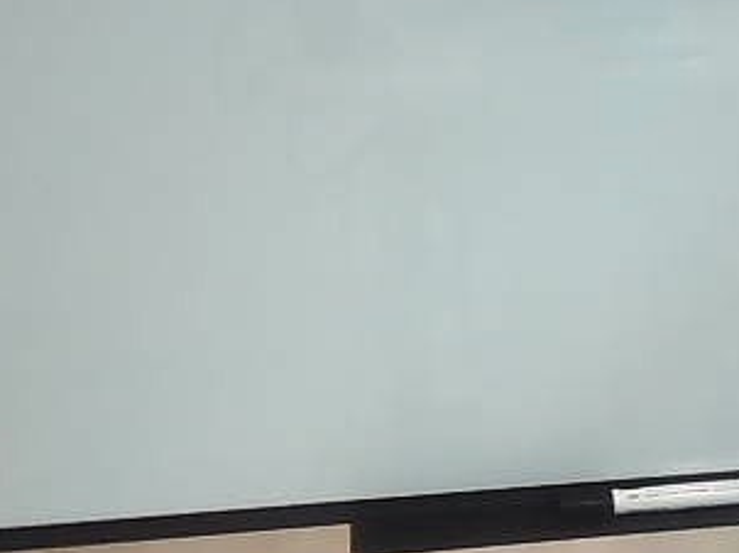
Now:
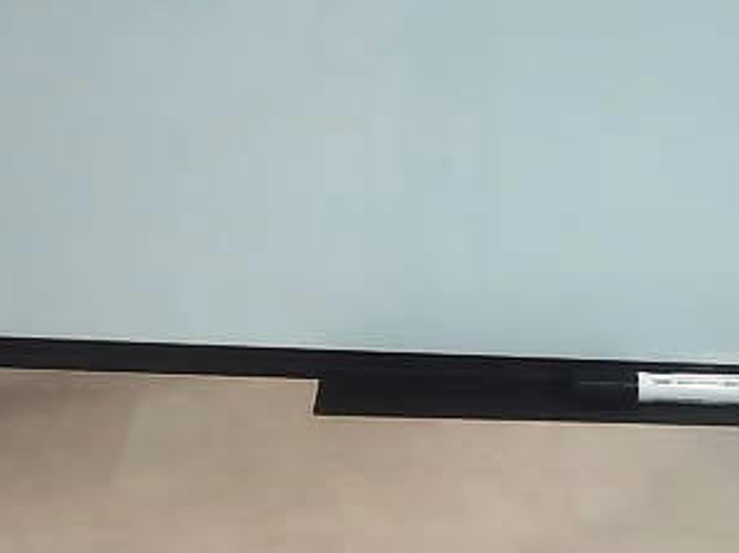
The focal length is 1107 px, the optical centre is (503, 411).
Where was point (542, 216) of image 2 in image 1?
[520, 379]
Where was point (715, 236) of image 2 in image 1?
[662, 378]
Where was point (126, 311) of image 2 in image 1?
[188, 488]
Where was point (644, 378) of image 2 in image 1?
[617, 494]
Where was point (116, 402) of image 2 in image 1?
hidden
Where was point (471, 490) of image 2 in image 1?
hidden
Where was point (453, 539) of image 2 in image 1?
out of view
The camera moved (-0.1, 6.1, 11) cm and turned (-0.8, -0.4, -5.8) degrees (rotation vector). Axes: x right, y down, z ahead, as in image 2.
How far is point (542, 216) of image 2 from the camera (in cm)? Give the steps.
Same point in image 1: (520, 379)
Lens distortion: small
Corrected for the turn = (520, 379) rotated by (0.8, 0.4, 5.8) degrees = (532, 366)
Disparity in y = 366 - 216 = 150 px
Pixels from centre = 366 - 411 = -45 px
Depth = (focal length * move down - pixels from centre * move ahead) / disparity = (1107 * 6.1 - (-45) * 11) / 150 = (6752.7 - (-495)) / 150 = 7247.7 / 150 = 48.3 cm
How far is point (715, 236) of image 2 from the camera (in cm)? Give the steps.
Same point in image 1: (662, 378)
Lens distortion: small
Corrected for the turn = (662, 378) rotated by (0.8, 0.4, 5.8) degrees = (673, 379)
Disparity in y = 379 - 236 = 143 px
Pixels from centre = 379 - 411 = -32 px
Depth = (focal length * move down - pixels from centre * move ahead) / disparity = (1107 * 6.1 - (-32) * 11) / 143 = (6752.7 - (-352)) / 143 = 7104.7 / 143 = 49.7 cm
